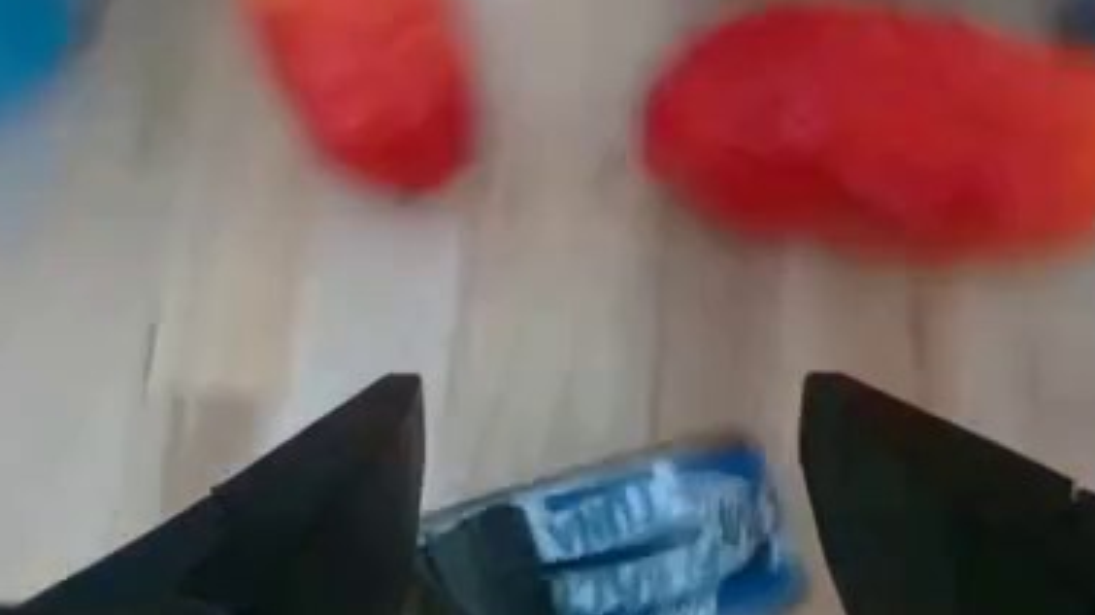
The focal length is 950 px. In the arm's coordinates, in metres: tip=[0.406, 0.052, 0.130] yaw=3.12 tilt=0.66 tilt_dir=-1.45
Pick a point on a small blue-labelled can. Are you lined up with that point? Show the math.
Small blue-labelled can: at (607, 549)
Spot straight below the gripper: (637, 458)
Error right in the picture ≈ -0.005 m
Error up in the picture ≈ -0.015 m
Picture right, in the arm's axes = (cos(yaw), sin(yaw)) = (cos(3.12), sin(3.12)) = (-1.000, 0.022)
Picture up, in the arm's axes = (-sin(yaw), cos(yaw)) = (-0.022, -1.000)
Move = error right * picture right + error up * picture up = -0.005 * (-1.000, 0.022) + (-0.015) * (-0.022, -1.000) = (0.005, 0.015) m
Target = tip + move = (0.406, 0.052) + (0.005, 0.015) = (0.411, 0.067) m
Distance to move = sqrt(0.005^2 + 0.015^2) = 0.016 m
Lined up (within 0.02 m)? 0.016 < 0.02, so yes
